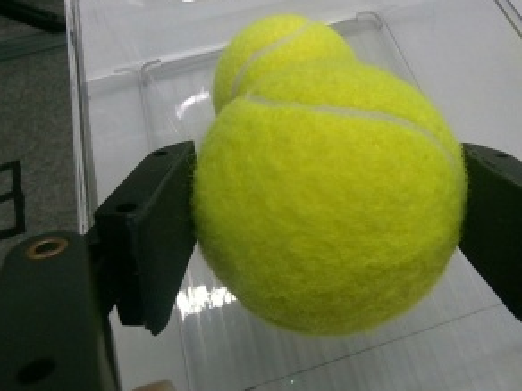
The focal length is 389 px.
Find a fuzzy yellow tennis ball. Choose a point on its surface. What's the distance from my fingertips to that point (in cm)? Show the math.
Where the fingertips would meet: at (317, 186), depth: about 10.8 cm
Fuzzy yellow tennis ball: at (328, 199), depth: about 8.0 cm
Forward = object depth - fingertip depth = 8.0 - 10.8 = -2.8 cm
Right of the fingertips: about 0.1 cm
Down from the fingertips: about 0.4 cm
Total distance = sqrt(forward^2 + right^2 + down^2) = sqrt((-2.8)^2 + 0.1^2 + 0.4^2) = 2.8 cm
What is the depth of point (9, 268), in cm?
6.8
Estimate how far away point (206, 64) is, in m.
0.229
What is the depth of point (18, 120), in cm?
103.0
